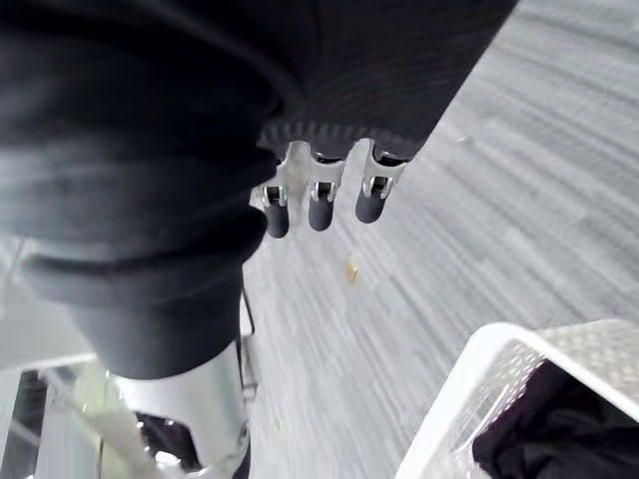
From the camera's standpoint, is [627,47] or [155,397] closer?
[155,397]

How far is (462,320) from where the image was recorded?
0.853m

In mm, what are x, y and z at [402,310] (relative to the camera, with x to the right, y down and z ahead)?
(336, 215, 1103)

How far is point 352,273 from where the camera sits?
140.7 centimetres

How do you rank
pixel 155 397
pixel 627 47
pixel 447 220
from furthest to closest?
1. pixel 447 220
2. pixel 627 47
3. pixel 155 397

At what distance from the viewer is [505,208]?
0.704 m

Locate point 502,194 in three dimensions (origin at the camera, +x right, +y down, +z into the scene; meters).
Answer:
(0.447, -0.135, 0.705)

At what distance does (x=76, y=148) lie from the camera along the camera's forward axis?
3.8 centimetres

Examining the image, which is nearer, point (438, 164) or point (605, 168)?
point (605, 168)

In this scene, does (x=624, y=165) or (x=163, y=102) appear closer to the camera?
(x=163, y=102)

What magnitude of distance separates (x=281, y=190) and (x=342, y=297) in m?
1.419

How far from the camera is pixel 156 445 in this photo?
6.5 cm

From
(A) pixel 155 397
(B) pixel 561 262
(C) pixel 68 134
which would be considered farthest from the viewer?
(B) pixel 561 262

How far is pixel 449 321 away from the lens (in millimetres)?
898

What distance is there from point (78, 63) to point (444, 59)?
6.0 centimetres

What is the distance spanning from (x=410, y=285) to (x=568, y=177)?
1.802 feet

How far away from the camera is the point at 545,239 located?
63.2cm

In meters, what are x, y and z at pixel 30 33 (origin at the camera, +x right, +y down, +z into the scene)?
(-0.031, -0.025, 0.033)

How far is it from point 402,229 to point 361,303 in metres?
0.462

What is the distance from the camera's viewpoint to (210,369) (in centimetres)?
6.4

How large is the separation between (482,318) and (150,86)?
2.983ft

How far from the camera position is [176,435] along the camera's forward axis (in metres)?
0.065

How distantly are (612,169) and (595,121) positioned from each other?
9.3 centimetres
